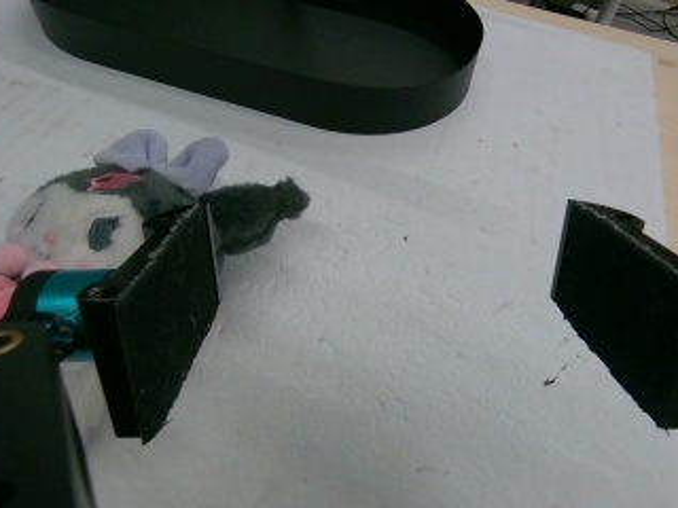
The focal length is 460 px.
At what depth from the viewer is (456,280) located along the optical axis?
19.8cm

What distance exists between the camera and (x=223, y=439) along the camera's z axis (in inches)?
6.00

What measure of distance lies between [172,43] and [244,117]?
53 mm

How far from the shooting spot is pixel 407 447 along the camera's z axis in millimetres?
154

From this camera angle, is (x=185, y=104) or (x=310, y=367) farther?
(x=185, y=104)

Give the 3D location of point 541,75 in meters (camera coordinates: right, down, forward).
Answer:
(0.138, -0.122, 0.308)

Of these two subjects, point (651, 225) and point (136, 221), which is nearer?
point (136, 221)

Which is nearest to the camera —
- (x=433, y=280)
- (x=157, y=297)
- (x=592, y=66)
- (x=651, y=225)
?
(x=157, y=297)

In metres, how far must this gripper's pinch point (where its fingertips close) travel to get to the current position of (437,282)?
0.090

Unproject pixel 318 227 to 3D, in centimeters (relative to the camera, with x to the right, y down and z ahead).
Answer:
(-0.9, -1.2, 21.2)

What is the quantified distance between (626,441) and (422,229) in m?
0.114

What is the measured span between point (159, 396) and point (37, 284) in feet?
0.096

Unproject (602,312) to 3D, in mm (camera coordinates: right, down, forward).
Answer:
(53, 12, 91)

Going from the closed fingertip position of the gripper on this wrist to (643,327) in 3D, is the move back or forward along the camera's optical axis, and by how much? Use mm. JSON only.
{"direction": "back", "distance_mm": 32}

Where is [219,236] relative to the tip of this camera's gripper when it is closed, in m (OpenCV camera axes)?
(-0.053, -0.013, 0.048)

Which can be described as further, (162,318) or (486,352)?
(486,352)

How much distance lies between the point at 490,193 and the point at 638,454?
0.129m

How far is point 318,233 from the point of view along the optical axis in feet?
0.687

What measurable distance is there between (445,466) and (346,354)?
0.168 ft

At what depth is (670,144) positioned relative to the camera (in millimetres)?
303

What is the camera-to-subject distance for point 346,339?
17.8cm

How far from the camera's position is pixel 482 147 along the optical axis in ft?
0.840

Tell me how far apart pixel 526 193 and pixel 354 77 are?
13.0 centimetres

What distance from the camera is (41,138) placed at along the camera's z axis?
0.235 metres

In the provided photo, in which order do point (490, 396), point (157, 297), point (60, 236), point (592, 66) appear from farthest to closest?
point (592, 66) → point (490, 396) → point (60, 236) → point (157, 297)

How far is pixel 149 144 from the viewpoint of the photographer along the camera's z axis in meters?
0.174

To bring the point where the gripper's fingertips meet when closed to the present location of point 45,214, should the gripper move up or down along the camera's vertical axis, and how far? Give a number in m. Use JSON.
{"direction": "up", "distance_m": 0.018}
